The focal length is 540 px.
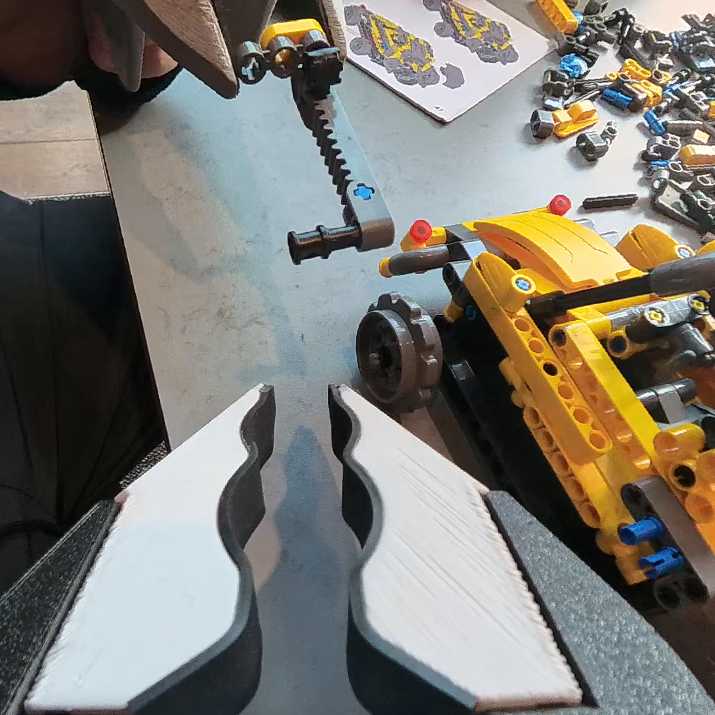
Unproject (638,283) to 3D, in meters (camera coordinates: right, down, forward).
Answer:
(0.066, -0.015, 0.140)

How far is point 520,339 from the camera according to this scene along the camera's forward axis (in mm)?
165

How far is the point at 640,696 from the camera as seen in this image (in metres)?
0.062

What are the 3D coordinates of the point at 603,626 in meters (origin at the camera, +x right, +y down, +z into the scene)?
(0.033, 0.037, 0.071)

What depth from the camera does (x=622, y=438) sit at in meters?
0.149

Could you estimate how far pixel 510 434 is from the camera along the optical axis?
0.571ft

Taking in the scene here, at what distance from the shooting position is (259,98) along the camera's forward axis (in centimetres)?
28.2

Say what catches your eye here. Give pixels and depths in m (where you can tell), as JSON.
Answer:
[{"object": "yellow vehicle model", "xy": [670, 429]}, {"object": "yellow connector", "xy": [289, 31], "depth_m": 0.139}, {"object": "grey toothed rack", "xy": [341, 155], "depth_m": 0.135}]

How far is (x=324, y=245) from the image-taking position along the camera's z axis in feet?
0.412

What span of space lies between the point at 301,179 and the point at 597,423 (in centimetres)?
16.8

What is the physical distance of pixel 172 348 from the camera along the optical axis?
18.9 centimetres

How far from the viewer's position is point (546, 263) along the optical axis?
0.185 meters
